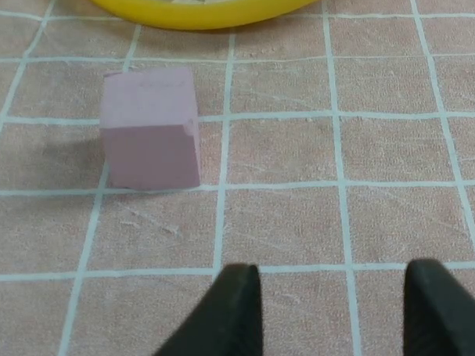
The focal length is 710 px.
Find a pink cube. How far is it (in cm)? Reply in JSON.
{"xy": [149, 132], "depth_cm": 26.2}
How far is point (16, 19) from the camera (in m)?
0.366
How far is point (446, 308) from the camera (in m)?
0.097
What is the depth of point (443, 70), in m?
0.340
